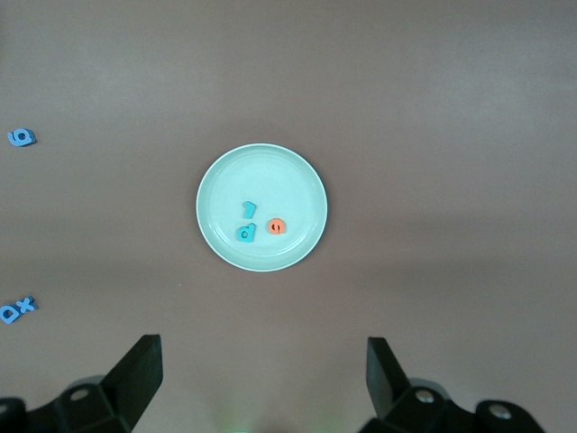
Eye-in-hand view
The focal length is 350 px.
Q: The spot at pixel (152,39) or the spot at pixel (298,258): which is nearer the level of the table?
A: It's the spot at pixel (152,39).
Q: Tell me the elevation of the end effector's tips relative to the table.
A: The drop is 39.7 centimetres.
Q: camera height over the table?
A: It's 54.3 centimetres up.
